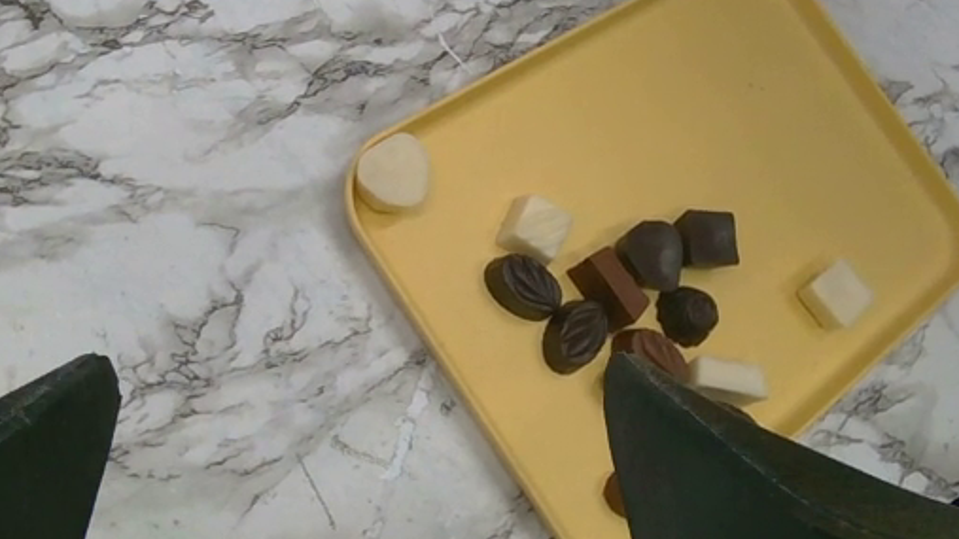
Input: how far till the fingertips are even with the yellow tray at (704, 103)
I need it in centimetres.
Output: That'd be 25.9 centimetres.
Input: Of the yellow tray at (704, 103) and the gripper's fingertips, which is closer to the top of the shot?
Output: The yellow tray at (704, 103) is nearer the top of the shot than the gripper's fingertips.
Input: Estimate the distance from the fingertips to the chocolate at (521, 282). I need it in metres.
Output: Looks like 0.218 metres.
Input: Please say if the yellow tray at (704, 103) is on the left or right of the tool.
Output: Right, that's it.
